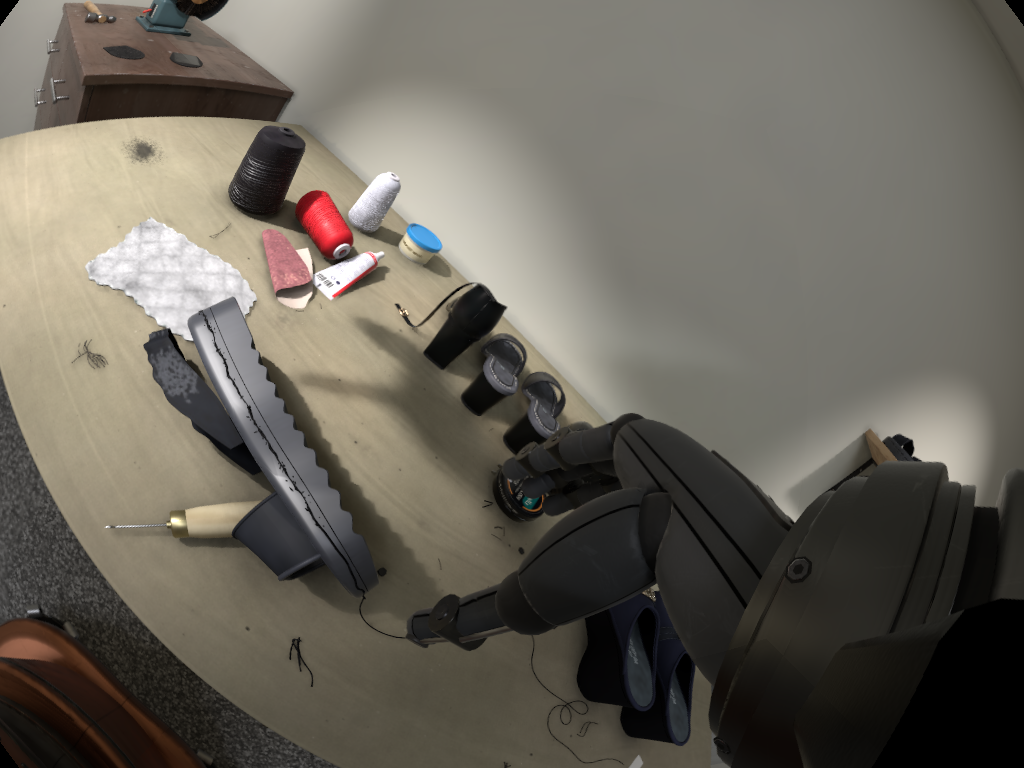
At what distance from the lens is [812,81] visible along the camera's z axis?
0.40 m

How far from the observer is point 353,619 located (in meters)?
0.23

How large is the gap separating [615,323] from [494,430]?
38.1cm

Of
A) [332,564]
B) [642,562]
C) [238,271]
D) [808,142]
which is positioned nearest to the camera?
[642,562]

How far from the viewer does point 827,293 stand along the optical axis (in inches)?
23.05

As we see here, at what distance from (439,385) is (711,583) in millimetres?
460

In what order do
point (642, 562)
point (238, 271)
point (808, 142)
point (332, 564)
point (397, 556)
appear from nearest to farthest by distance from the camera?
point (642, 562), point (332, 564), point (397, 556), point (238, 271), point (808, 142)

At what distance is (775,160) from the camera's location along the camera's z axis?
0.51 m

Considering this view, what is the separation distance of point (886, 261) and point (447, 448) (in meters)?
0.97

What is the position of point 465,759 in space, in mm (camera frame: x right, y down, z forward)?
(-38, 309, 198)

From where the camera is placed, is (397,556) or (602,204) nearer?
(397,556)

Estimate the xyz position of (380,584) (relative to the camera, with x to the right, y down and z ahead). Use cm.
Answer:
(-11.0, 16.7, 27.0)

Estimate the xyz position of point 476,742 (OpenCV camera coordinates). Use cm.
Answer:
(-3.0, 30.4, 21.5)

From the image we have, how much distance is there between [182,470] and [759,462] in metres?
1.06

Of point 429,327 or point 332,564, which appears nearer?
point 332,564

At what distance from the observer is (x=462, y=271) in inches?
30.75

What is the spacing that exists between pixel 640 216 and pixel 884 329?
654mm

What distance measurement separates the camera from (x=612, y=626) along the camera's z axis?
358 mm

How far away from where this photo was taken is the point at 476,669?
0.887 feet

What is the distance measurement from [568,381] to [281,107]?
1.05 meters

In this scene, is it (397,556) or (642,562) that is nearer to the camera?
(642,562)

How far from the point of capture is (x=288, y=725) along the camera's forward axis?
5.64 inches

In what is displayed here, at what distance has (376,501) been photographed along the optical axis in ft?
1.05
